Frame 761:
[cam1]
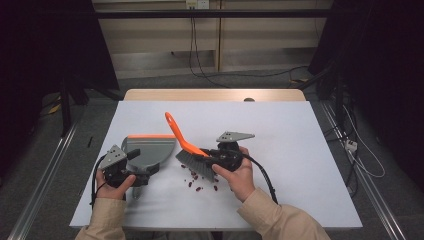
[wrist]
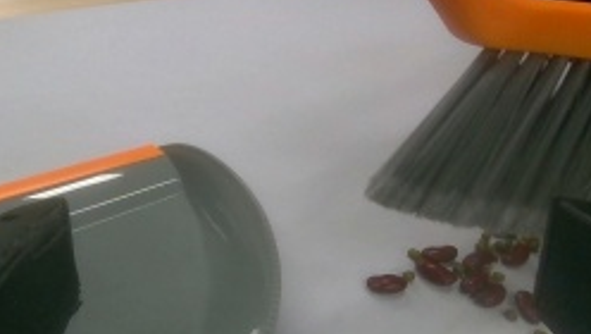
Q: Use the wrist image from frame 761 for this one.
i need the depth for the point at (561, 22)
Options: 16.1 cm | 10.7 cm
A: 16.1 cm
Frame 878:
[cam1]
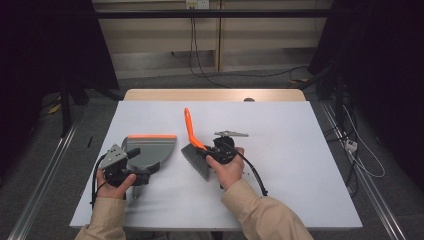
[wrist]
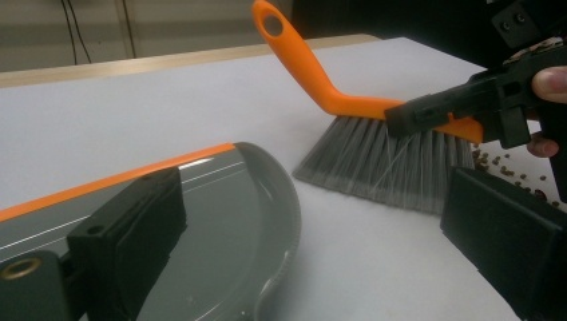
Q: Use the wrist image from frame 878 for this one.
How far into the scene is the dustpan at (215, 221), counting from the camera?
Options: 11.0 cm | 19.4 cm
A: 19.4 cm
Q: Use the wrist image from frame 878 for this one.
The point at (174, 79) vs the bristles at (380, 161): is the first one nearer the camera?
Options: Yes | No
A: No
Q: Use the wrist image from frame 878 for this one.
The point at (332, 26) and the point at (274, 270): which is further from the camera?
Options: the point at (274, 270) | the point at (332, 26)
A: the point at (332, 26)
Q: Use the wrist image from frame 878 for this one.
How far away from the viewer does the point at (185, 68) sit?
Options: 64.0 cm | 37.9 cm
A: 37.9 cm
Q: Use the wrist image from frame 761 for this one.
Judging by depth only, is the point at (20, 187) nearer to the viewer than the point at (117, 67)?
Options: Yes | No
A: Yes
